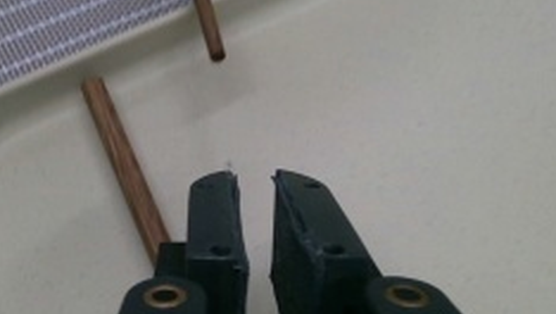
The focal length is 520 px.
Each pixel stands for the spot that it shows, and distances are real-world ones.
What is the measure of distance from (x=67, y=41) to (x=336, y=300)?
0.13 meters

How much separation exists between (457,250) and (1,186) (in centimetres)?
12.3

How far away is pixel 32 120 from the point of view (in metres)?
0.14

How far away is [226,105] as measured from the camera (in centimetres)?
15.6

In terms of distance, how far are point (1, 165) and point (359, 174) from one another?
3.96 inches

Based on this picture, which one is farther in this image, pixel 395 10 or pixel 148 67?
pixel 395 10

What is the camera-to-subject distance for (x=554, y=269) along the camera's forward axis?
0.462ft

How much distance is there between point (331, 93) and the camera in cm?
16.2

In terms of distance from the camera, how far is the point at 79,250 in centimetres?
12.6

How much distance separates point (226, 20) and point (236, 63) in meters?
0.01

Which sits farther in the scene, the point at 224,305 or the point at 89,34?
the point at 89,34

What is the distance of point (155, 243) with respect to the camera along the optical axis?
0.13m

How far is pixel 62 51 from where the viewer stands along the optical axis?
0.16m

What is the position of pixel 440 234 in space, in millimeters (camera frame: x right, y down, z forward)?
(42, 20, 142)

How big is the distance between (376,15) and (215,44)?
66 millimetres

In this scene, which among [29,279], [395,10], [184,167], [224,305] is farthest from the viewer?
[395,10]

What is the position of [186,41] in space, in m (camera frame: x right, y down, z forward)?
(-0.029, -0.037, 0.164)

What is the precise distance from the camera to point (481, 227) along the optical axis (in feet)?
0.47

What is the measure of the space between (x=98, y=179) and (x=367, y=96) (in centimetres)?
8.4

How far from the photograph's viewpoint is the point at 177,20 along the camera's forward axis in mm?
157

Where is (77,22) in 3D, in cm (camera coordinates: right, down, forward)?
(-6.8, -4.6, 17.0)

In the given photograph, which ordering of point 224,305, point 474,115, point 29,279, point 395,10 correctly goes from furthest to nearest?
point 395,10 > point 474,115 > point 29,279 > point 224,305

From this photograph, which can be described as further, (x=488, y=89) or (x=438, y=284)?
(x=488, y=89)
